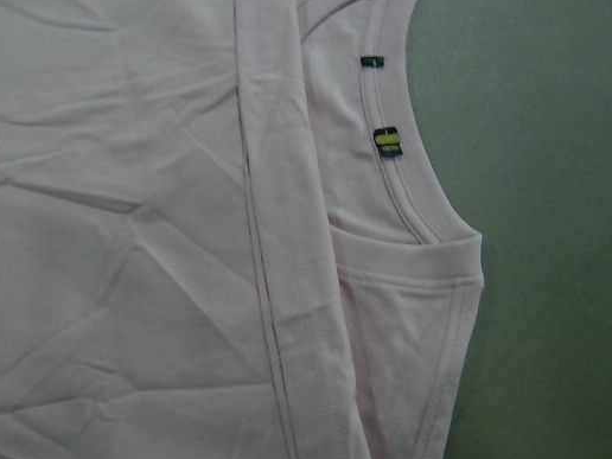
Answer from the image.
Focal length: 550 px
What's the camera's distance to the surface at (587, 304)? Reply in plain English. Seen from the camera, the surface at (587, 304) lies at a depth of 24.4 cm.
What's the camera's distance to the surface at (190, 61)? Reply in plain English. Seen from the camera, the surface at (190, 61) lies at a depth of 29.9 cm.
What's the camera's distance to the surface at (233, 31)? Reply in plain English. Seen from the camera, the surface at (233, 31) lies at a depth of 30.4 cm.
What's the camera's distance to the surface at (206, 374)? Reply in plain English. Seen from the camera, the surface at (206, 374) lies at a depth of 24.1 cm.
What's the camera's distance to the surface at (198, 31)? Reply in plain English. Seen from the camera, the surface at (198, 31) lies at a depth of 30.6 cm.
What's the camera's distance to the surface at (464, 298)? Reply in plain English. Seen from the camera, the surface at (464, 298) lies at a depth of 24.6 cm.
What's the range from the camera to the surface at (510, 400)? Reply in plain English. The camera's distance to the surface at (510, 400) comes out to 23.2 cm.
